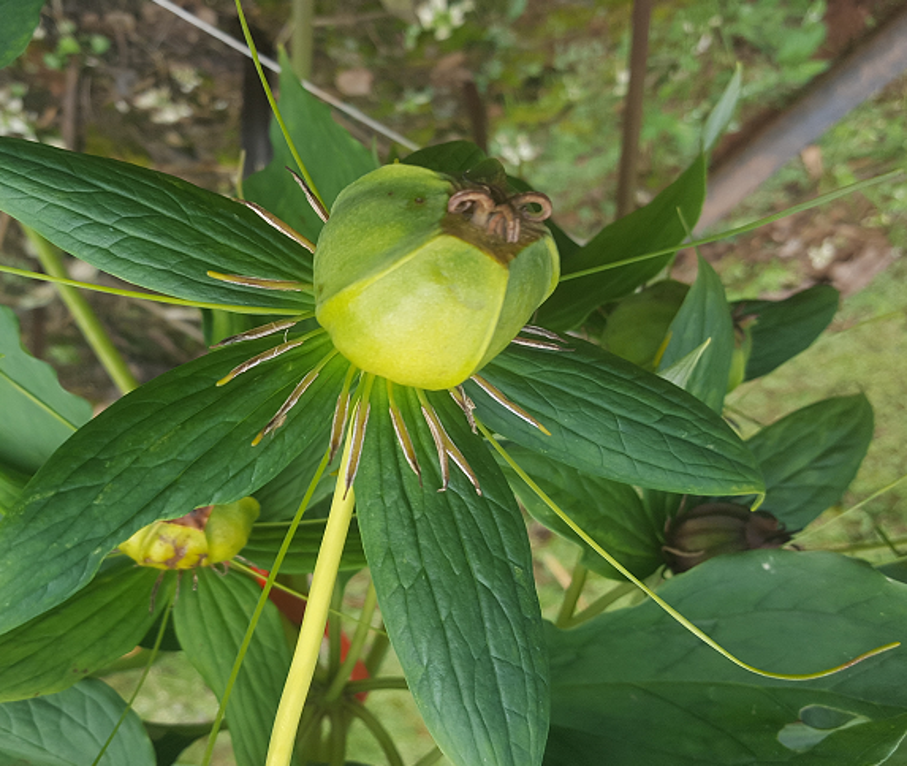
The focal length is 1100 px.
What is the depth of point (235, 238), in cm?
15.8
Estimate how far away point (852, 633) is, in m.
0.189
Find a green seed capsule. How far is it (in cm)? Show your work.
Pixel: (429, 273)
Edge pixels: (315, 291), (556, 254)
Size in pixels = √((556 − 315)² + (291 − 254)²) = 244 px
Real size ≈ 3.0 cm
Depth = focal length × real size ÷ size in pixels = 1100 × 3.0 ÷ 244 = 13.5 cm
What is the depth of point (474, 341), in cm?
13.6
